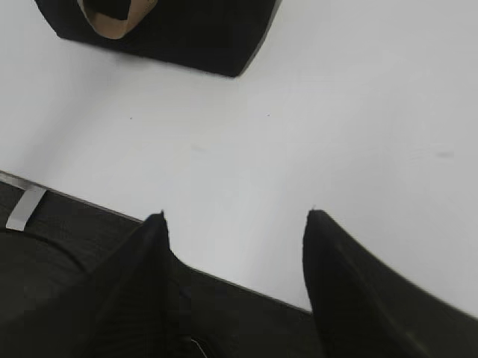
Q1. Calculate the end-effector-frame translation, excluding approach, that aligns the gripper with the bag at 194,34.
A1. 3.7 centimetres left / 4.0 centimetres up

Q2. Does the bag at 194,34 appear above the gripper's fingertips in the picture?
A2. yes

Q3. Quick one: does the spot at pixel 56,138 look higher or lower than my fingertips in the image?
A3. higher

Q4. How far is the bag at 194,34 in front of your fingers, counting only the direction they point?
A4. 29.3 centimetres

